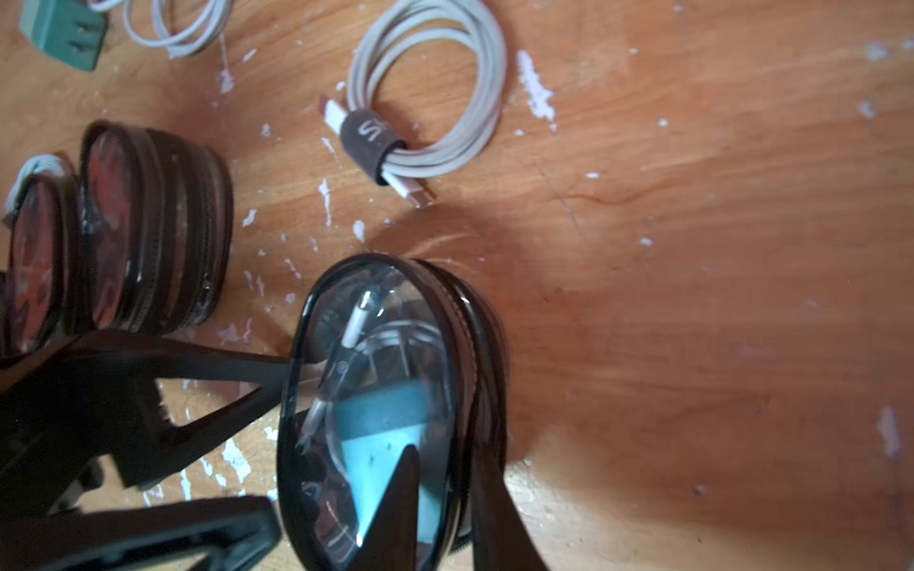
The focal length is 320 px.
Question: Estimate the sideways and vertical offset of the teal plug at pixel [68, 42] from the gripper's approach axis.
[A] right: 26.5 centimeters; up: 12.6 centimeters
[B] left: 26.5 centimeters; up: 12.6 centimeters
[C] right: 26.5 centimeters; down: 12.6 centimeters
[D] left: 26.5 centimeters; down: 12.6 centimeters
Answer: B

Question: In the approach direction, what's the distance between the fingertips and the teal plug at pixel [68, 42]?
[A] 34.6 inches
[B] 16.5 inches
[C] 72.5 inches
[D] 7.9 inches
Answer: D

